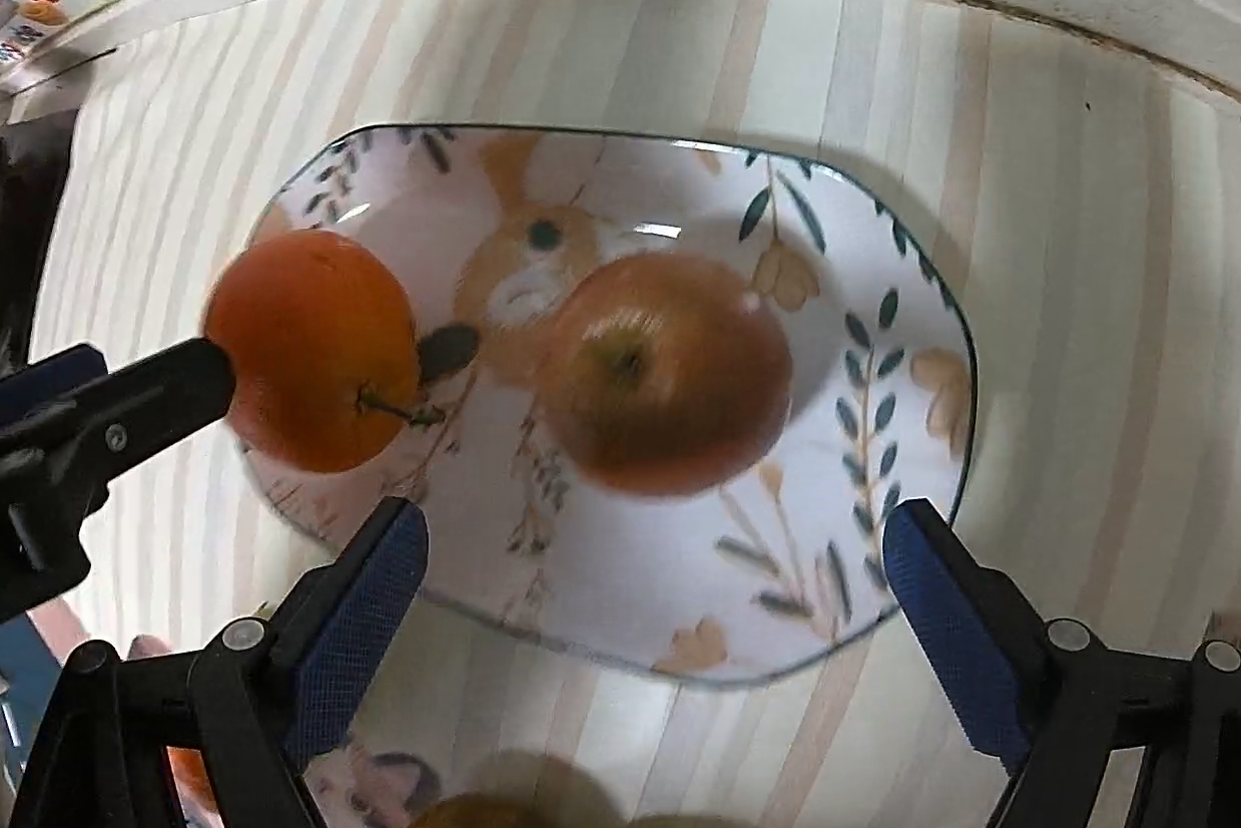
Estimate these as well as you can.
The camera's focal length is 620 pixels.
> Looking through the back of a transparency of this image, is the brown apple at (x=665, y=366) on the right or left of the small orange at (x=308, y=317)?
A: left B: right
A
> Moving the small orange at (x=308, y=317) only sideways to close the gap with the brown apple, does it go right or left?
A: left B: right
B
